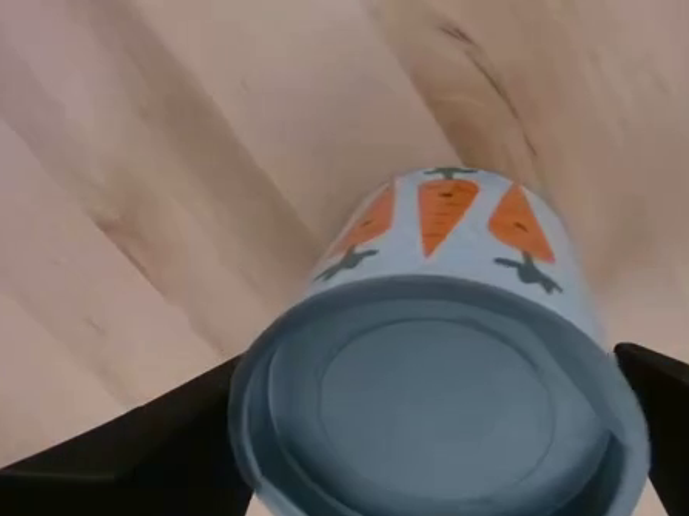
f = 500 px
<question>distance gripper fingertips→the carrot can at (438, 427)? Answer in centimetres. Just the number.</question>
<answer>2.5</answer>
